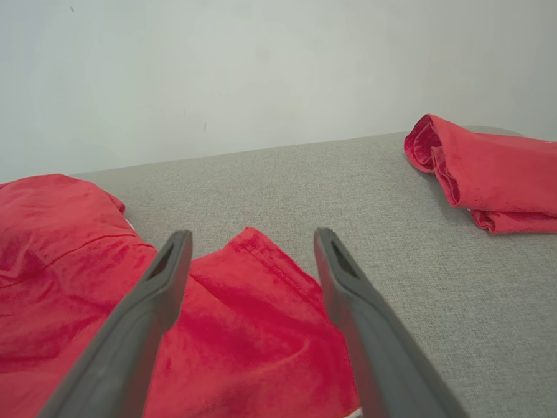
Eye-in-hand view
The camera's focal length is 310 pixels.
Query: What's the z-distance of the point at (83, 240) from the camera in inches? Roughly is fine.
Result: 8 inches
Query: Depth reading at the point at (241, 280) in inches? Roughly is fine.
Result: 8 inches
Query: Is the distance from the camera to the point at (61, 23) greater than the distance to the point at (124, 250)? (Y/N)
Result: Y
